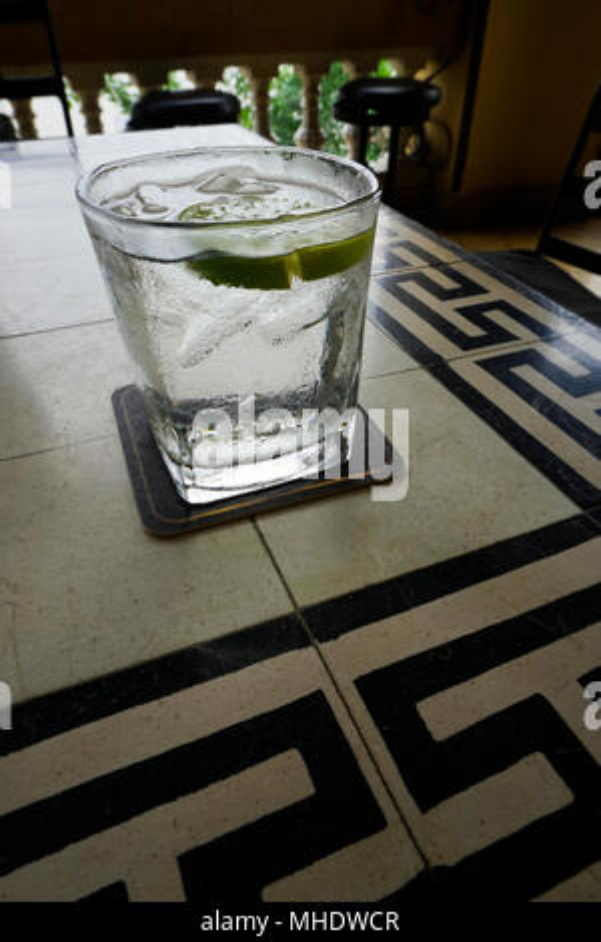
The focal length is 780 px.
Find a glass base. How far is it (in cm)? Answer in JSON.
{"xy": [259, 469], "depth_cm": 26.5}
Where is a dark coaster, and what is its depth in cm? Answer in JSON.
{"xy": [197, 516], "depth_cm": 26.3}
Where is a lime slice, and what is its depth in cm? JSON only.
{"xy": [283, 265], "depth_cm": 21.9}
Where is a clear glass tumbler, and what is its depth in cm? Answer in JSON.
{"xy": [237, 303], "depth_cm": 22.8}
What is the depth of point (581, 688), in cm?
21.7
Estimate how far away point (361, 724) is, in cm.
21.0
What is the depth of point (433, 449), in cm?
29.8
